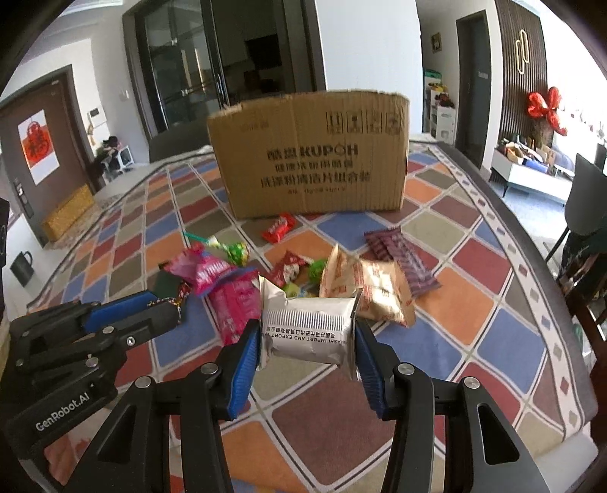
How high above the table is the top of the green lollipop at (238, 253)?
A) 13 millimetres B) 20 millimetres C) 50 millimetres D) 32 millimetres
D
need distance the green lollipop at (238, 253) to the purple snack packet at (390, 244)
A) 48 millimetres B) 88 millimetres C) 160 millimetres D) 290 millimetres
C
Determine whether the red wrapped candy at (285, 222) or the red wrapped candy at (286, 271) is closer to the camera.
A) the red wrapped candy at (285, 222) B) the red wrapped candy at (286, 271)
B
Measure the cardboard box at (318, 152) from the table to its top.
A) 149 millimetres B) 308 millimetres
A
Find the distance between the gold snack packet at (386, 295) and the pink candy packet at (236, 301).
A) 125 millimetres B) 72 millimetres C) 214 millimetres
A
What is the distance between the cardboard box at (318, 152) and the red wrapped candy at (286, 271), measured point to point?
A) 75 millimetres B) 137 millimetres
B
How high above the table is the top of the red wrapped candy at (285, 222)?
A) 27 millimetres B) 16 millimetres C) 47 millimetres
B
